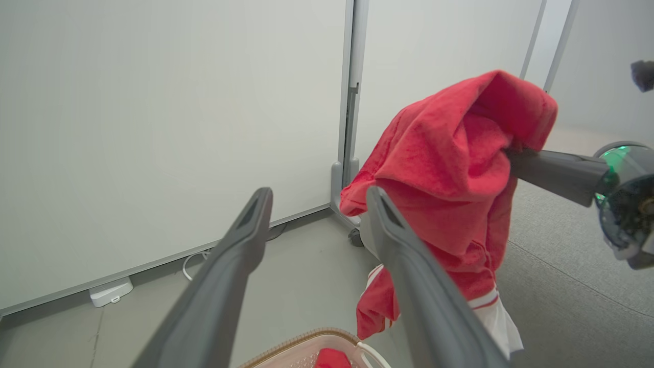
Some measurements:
- Give me the range from the camera to pixel (282, 335).
- Roughly 57.4 centimeters from the viewpoint.
- Is pixel (465, 68) nearer to the camera than pixel (311, 239), or the other way round?
- I'd say pixel (311, 239).
- Along the viewing direction, how far away is pixel (327, 317)?
- Roughly 61.8 centimeters.
- From this vantage point, how far off is pixel (565, 314)?
- 30.3 centimeters from the camera.
- Give me the depth of pixel (321, 270).
- About 75.1 centimeters.
- Depth reading at pixel (244, 51)?
- Its depth is about 58.2 centimeters.
- dist pixel (282, 335) to pixel (311, 239)?
- Estimated: 33.4 centimeters.
